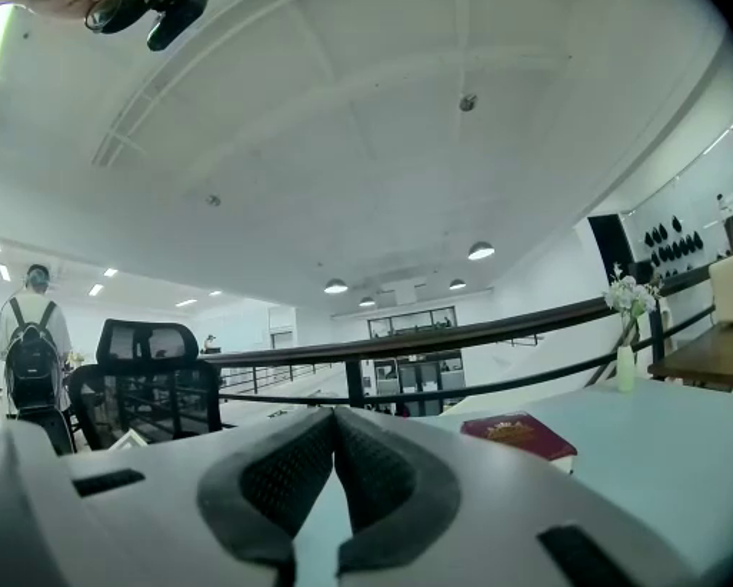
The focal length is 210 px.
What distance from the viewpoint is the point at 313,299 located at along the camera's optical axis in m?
6.007

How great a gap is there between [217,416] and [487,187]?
178.19 inches

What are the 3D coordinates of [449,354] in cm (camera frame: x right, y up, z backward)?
(270.1, -195.0, -670.4)

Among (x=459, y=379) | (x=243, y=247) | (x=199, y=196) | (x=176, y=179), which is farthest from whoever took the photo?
(x=459, y=379)

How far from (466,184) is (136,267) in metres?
5.013

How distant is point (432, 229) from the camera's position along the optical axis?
438.7cm

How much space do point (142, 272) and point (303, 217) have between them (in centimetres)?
259.6

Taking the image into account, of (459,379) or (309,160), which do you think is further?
(459,379)

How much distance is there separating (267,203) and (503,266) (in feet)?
19.020

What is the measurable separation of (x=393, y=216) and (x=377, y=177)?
0.958 m

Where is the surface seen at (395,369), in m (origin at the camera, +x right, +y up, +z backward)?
(0.991, -2.520, -7.002)

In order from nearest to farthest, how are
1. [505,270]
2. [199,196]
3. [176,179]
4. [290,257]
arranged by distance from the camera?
1. [176,179]
2. [199,196]
3. [290,257]
4. [505,270]

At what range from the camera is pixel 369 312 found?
7109 mm

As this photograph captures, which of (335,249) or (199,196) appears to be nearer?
(199,196)

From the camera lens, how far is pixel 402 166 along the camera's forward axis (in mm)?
2914

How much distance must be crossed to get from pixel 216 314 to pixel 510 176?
8246 mm

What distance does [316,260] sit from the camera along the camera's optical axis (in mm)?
4849

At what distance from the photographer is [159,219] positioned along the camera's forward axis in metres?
2.037

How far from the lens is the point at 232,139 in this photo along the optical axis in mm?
1921

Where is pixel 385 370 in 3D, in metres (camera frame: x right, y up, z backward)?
(0.673, -2.631, -7.155)

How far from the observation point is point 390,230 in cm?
429.0

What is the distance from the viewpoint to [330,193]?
3.156m

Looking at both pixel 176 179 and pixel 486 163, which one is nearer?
pixel 176 179
